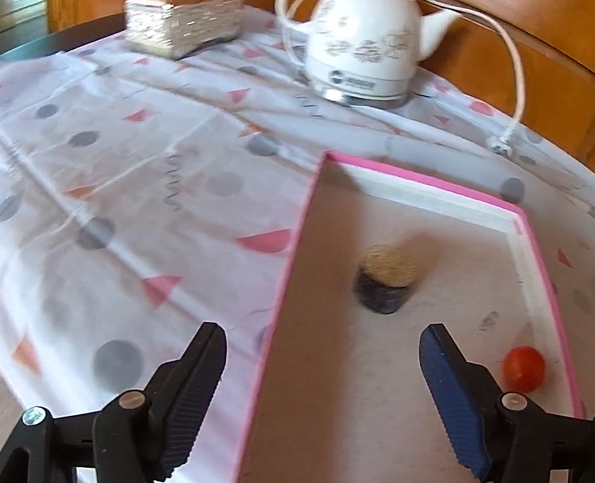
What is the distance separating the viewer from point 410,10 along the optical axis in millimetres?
347

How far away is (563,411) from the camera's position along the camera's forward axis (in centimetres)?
15.6

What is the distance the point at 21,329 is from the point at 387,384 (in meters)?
0.23

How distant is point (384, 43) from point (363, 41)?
0.02 m

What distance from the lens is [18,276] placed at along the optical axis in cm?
18.9

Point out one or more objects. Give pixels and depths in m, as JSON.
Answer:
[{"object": "pink tray", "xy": [556, 329], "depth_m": 0.190}, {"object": "tomato", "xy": [523, 368], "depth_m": 0.173}]

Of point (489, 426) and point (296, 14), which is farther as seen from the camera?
point (296, 14)

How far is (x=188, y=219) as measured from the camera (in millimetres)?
246

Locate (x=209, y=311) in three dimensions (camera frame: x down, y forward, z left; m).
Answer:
(0.040, 0.198, 0.050)

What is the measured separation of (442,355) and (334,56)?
0.38 m

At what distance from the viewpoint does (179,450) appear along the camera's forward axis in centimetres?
7.0

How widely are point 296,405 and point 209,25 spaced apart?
1.713 ft

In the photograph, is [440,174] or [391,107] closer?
[440,174]

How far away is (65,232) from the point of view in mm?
216

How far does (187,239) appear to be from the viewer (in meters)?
0.23

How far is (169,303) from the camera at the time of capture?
0.643 feet

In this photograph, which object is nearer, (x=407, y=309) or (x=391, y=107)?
(x=407, y=309)

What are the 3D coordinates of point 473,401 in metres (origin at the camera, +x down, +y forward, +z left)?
(0.038, 0.071, -0.040)
